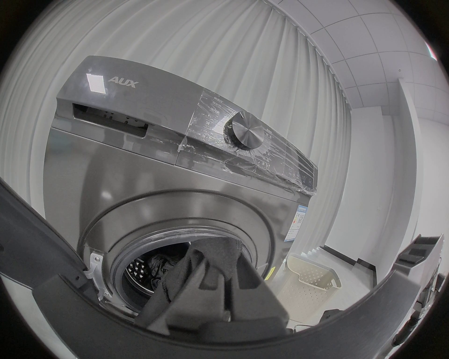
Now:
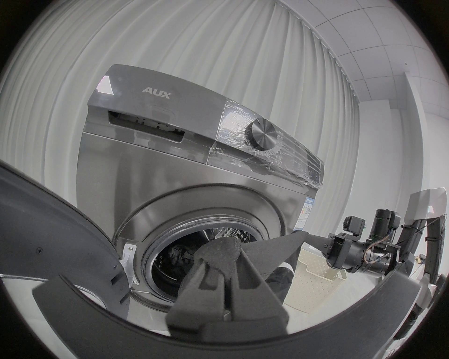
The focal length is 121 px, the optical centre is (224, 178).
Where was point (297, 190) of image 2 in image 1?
[288, 197]
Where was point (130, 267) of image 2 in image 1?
[99, 278]
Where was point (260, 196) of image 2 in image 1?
[244, 205]
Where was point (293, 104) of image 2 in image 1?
[285, 108]
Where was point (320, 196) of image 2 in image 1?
[312, 205]
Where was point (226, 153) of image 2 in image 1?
[200, 152]
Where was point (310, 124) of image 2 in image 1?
[302, 129]
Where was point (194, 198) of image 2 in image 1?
[162, 206]
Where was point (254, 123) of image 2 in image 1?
[236, 117]
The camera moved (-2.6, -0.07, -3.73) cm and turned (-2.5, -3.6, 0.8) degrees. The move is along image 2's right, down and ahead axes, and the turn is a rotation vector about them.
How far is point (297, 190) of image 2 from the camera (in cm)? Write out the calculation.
Same point in image 1: (288, 197)
Lens distortion: too large to triangulate
Depth ≈ 29.1 cm
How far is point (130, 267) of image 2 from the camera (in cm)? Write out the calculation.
Same point in image 1: (99, 278)
Lens distortion: too large to triangulate
Depth ≈ 17.9 cm
